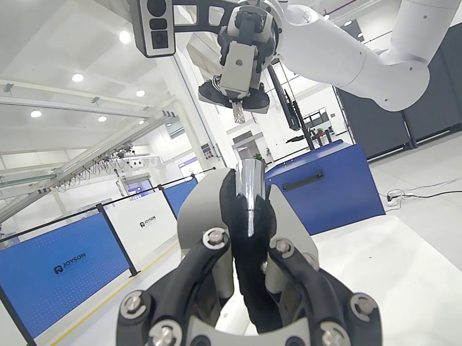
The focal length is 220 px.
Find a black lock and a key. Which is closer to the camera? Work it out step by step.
Black lock: pixel (252, 261), depth ≈ 11.0 cm
Key: pixel (239, 113), depth ≈ 17.1 cm
Compare the depths: 11.0 < 17.1
Closer: black lock
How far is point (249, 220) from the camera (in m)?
0.118
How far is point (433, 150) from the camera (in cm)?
303.1
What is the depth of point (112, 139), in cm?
599.1
